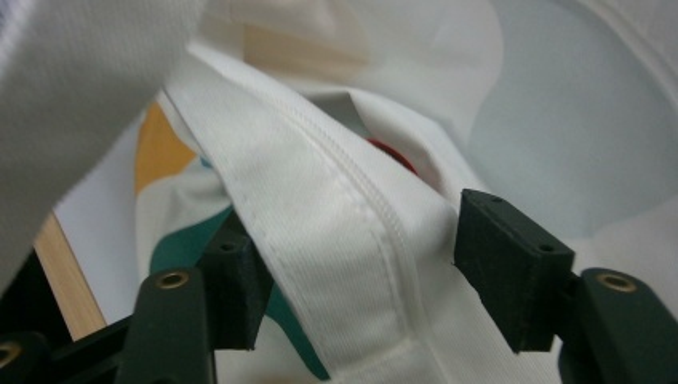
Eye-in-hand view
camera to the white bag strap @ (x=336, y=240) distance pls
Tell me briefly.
In this image, the depth of the white bag strap @ (x=336, y=240) is roughly 3.2 inches.
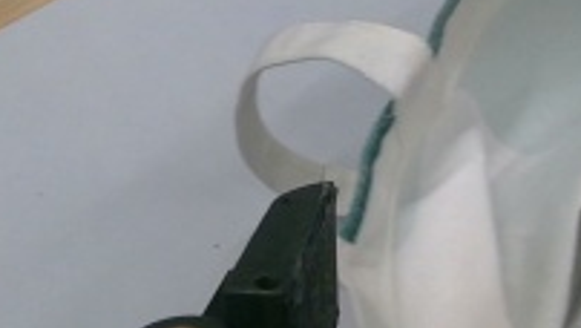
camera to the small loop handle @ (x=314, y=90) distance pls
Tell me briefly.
In this image, the depth of the small loop handle @ (x=314, y=90) is roughly 13.2 inches.
